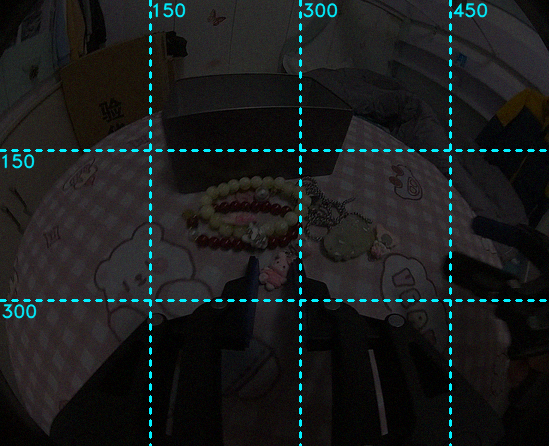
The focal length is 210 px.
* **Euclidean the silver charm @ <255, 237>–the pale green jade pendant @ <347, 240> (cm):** 6.3
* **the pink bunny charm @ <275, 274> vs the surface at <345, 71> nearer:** pink bunny charm @ <275, 274>
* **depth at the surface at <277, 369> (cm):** 9.0
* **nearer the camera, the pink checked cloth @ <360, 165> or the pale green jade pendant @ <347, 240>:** pale green jade pendant
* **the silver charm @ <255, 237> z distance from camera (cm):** 12.7
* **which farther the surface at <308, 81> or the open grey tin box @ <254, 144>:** surface at <308, 81>
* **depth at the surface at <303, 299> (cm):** 8.5
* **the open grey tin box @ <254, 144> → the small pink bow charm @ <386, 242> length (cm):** 12.2
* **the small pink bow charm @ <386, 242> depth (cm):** 14.5
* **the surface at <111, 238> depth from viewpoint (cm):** 12.2
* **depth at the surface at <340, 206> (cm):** 17.0
